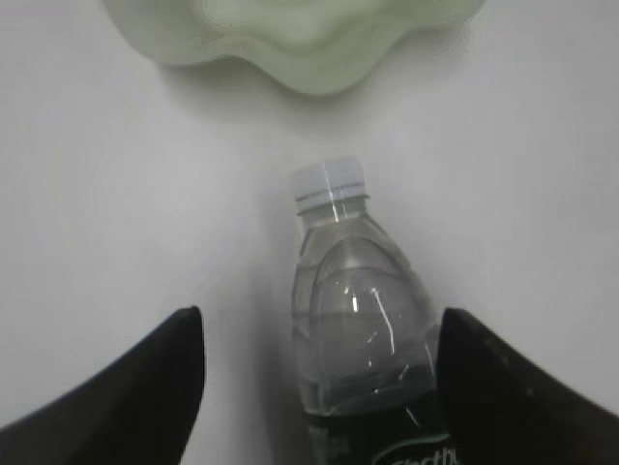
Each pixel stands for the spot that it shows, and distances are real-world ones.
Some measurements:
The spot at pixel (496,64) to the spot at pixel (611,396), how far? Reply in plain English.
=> approx 17.1 cm
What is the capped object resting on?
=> A pale, plain surface
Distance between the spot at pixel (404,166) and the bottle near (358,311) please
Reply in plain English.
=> They're about 8.8 cm apart.
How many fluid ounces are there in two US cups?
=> 16 fluid ounces
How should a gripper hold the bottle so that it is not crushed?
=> It should grasp the body from both sides with gentle, even pressure, since thin plastic may deform.
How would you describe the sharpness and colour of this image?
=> The image is rather soft, with muted colours.
